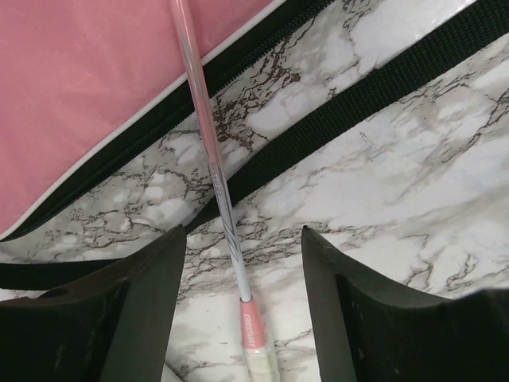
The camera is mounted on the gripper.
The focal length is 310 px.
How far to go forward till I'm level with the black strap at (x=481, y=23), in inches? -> 2.1 in.
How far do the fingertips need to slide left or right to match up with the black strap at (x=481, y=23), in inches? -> Right: 3.9 in.
